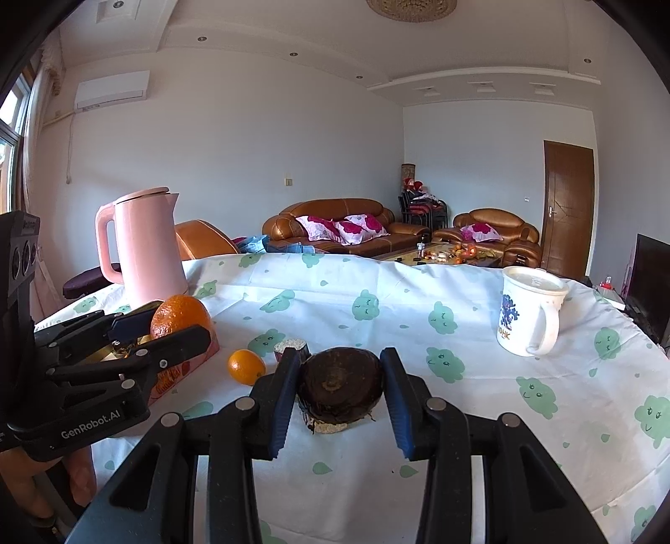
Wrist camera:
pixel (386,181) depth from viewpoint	4.0 metres
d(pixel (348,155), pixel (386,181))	0.9 metres
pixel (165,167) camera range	1.9 metres
